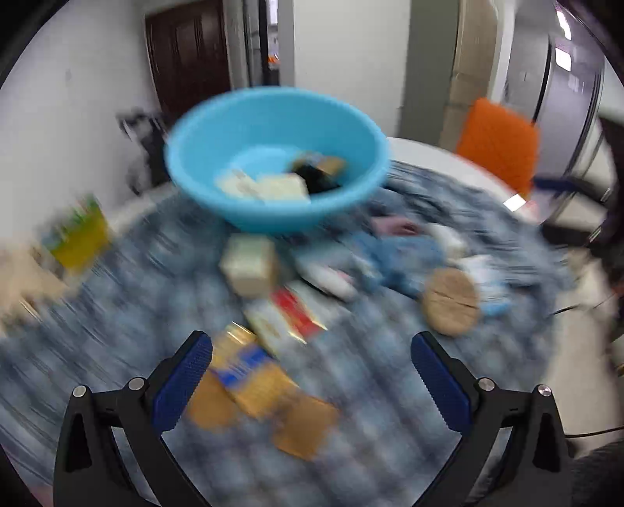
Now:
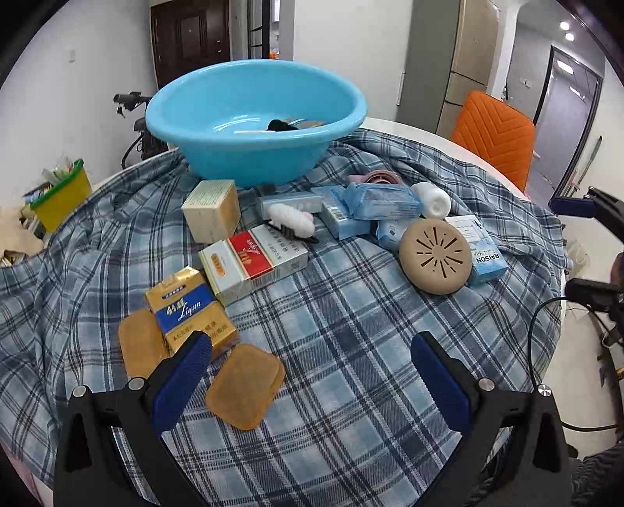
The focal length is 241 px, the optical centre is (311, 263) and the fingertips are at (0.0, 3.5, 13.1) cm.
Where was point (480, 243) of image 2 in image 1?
[490, 284]
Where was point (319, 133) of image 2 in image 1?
[348, 197]
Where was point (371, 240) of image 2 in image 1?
[398, 290]
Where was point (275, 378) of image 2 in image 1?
[330, 419]
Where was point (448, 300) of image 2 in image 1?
[463, 340]
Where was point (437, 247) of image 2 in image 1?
[454, 296]
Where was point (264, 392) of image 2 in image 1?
[322, 430]
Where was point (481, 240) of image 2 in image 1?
[492, 281]
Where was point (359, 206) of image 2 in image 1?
[388, 260]
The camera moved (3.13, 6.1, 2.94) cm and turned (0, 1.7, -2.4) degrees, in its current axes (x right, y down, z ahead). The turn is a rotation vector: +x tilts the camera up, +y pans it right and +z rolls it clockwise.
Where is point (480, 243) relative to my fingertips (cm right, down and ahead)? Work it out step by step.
Match in image 1: (490, 284)
Lens distortion: too large to triangulate
Estimated depth ≈ 23.2 cm
Right of the camera ≈ 19.9 cm
Down from the camera ≈ -2.4 cm
Offset = (right, down, depth) − fingertips = (19.9, -2.4, 23.2) − (0.0, 3.5, 13.1) = (19.9, -5.9, 10.1) cm
Is that point where the fingertips would close? no
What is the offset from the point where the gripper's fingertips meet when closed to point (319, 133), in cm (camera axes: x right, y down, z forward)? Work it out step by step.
Match in image 1: (348, 197)
Lens distortion: too large to triangulate
Estimated depth ≈ 21.1 cm
Right of the camera ≈ 0.8 cm
Down from the camera ≈ -12.8 cm
Offset = (right, down, depth) − fingertips = (0.8, -12.8, 21.1) − (0.0, 3.5, 13.1) = (0.8, -16.3, 8.0) cm
Is that point where the fingertips would close? no
